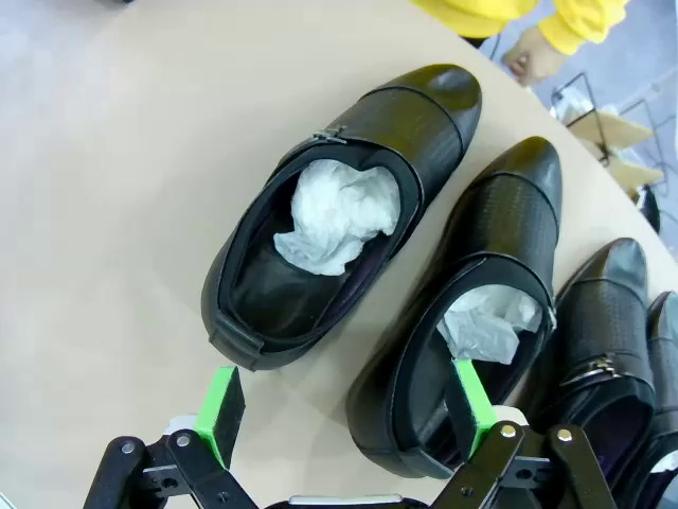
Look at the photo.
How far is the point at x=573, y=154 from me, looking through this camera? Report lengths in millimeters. 320
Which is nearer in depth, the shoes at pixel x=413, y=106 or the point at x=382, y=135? point at x=382, y=135
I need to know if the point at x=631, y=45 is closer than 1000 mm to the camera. no
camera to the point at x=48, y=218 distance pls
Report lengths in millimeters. 237
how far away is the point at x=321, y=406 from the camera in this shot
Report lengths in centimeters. 25.1
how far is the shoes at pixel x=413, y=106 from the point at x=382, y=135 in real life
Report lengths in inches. 2.1
